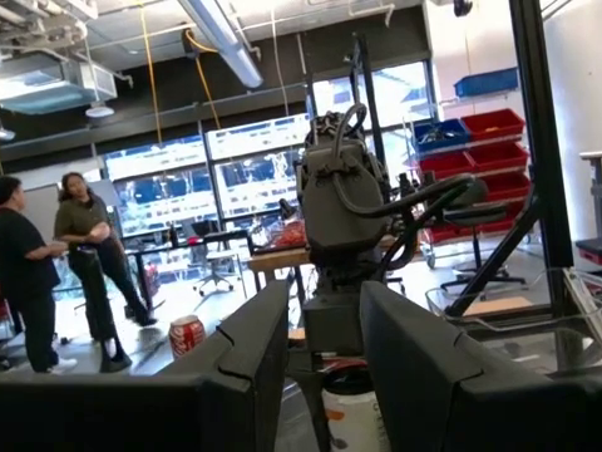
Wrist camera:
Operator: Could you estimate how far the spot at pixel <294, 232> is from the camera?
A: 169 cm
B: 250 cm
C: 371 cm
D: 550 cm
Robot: B
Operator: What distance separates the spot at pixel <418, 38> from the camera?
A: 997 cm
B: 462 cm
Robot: B
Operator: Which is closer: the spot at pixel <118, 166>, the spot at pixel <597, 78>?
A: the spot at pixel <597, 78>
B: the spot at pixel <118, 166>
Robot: A
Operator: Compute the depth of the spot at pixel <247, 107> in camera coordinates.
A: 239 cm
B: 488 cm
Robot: B
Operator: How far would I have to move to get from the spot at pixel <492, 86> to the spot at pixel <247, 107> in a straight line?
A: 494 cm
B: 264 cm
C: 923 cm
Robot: B
